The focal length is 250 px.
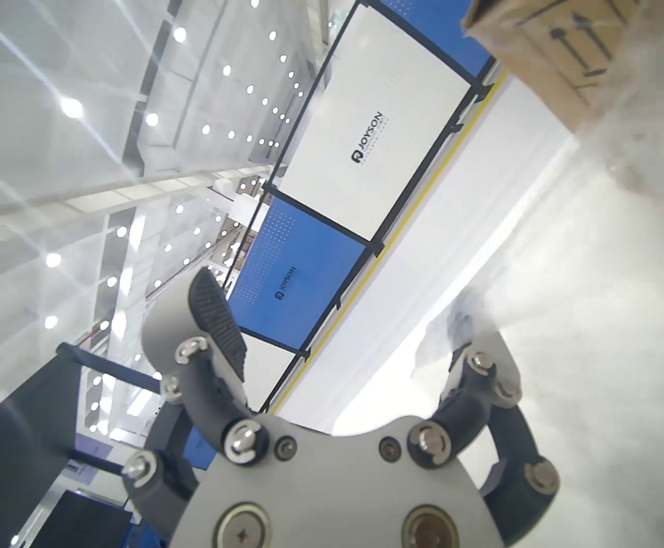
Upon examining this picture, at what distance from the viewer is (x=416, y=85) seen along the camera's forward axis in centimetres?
183.6

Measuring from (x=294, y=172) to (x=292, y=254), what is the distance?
0.73 meters

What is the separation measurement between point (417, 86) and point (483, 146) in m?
0.76

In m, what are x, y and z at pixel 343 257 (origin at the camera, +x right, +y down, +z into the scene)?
(0.043, -0.159, 2.425)

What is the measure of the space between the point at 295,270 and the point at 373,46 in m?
1.89

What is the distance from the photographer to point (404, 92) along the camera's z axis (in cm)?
185.4

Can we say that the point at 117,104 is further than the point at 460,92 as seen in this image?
Yes

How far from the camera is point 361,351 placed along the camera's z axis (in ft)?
5.84

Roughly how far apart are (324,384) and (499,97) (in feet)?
8.29

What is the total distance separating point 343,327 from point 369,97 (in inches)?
74.90

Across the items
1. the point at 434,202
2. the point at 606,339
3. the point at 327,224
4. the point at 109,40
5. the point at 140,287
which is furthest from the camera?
the point at 140,287

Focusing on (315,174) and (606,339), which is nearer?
(606,339)

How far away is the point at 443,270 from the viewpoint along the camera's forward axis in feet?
4.49

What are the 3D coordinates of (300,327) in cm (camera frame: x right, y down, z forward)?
(-41.7, 58.0, 267.2)

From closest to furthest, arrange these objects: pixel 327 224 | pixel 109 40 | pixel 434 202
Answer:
1. pixel 434 202
2. pixel 327 224
3. pixel 109 40

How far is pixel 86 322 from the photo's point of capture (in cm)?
392.8

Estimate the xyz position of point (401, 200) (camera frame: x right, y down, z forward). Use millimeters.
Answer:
(559, -660, 2228)

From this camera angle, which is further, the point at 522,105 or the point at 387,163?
the point at 387,163

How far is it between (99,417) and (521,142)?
7025mm

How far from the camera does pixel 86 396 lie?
394.4 cm

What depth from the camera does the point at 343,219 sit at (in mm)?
2279

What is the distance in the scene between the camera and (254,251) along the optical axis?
91.60 inches

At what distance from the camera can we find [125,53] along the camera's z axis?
3.05 meters
